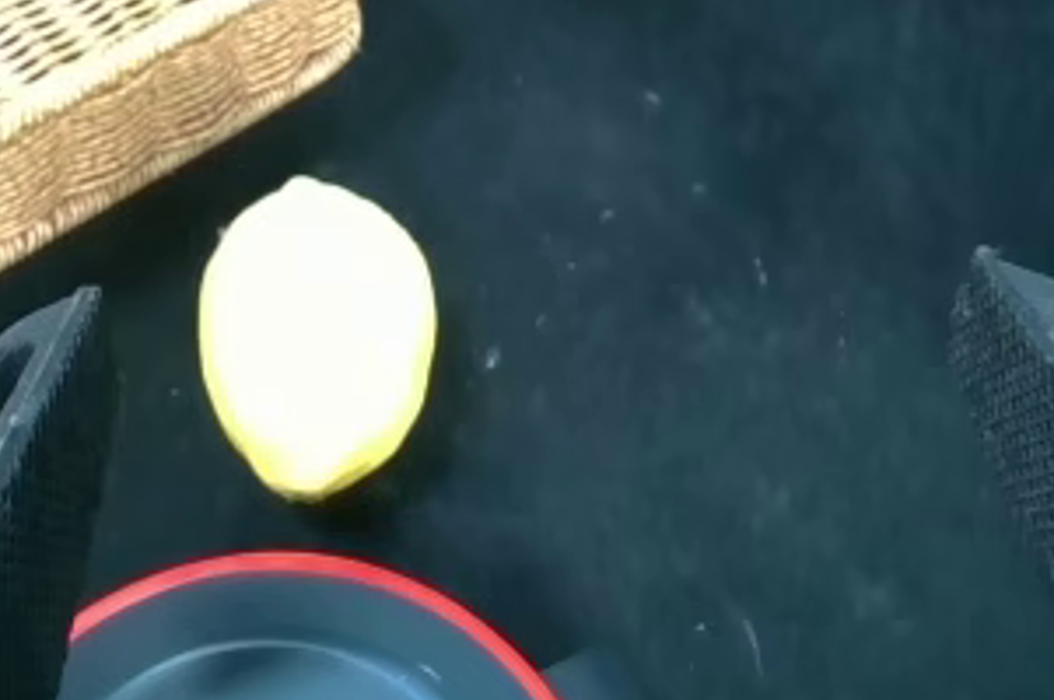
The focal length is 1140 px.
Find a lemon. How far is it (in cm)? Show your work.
Position in the image: (313, 281)
Endpoints: (318, 183), (318, 495)
Span in pixels = 495 - 183 = 312 px
True span ~ 8.2 cm
Depth = focal length * true span / span in pixels = 1140 * 8.2 / 312 = 30.0 cm
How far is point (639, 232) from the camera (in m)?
0.38
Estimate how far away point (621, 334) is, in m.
0.36
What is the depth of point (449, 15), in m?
0.40
